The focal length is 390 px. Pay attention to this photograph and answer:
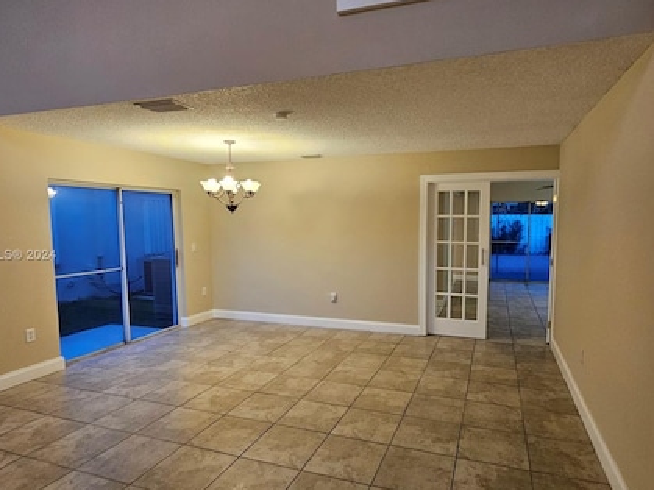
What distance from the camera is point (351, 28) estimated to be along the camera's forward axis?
2357mm

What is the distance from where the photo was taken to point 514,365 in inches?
158

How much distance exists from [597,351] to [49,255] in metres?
5.09

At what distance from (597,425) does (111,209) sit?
5.49 m

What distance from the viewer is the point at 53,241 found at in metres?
4.43

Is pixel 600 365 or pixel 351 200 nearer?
pixel 600 365

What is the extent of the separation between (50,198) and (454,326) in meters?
4.89

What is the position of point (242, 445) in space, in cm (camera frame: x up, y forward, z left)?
(-142, 280, 58)

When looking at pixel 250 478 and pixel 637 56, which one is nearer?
pixel 637 56

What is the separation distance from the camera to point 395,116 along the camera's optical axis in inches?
130

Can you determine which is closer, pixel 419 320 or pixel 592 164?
pixel 592 164

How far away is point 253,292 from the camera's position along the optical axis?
618 cm

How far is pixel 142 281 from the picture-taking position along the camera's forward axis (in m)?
5.71

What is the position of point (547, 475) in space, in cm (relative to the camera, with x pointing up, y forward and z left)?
(-142, 229, -136)

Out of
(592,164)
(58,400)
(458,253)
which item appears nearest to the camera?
(592,164)

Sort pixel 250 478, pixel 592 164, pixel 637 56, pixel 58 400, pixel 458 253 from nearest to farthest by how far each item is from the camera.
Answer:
pixel 637 56 → pixel 250 478 → pixel 592 164 → pixel 58 400 → pixel 458 253

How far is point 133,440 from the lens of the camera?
293 cm

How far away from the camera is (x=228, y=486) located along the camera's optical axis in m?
2.38

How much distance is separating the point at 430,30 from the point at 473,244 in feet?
10.7

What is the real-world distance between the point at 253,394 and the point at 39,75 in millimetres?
3107

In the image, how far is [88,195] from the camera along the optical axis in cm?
503

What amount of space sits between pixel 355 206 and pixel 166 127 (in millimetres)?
2531

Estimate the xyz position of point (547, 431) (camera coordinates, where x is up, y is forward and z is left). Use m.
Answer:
(-1.38, 2.76, -1.64)
